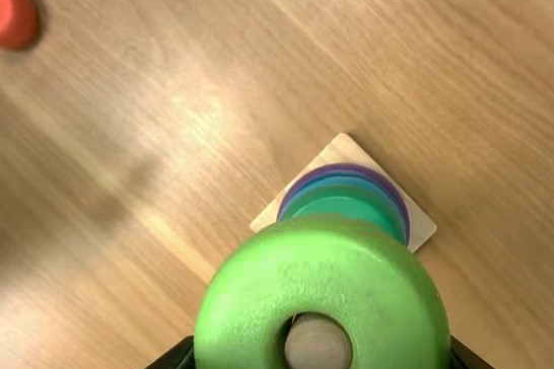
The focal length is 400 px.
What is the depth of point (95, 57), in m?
0.257
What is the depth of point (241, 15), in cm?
24.8
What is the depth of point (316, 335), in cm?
8.3
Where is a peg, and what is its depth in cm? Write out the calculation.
Position in the image: (318, 350)
Opposite edges: (287, 334), (349, 365)
Apparent span = √((349 - 287)² + (365 - 334)²) = 69 px
Real span ≈ 1.5 cm
Depth = focal length × real span / apparent span = 400 × 1.5 / 69 = 8.7 cm
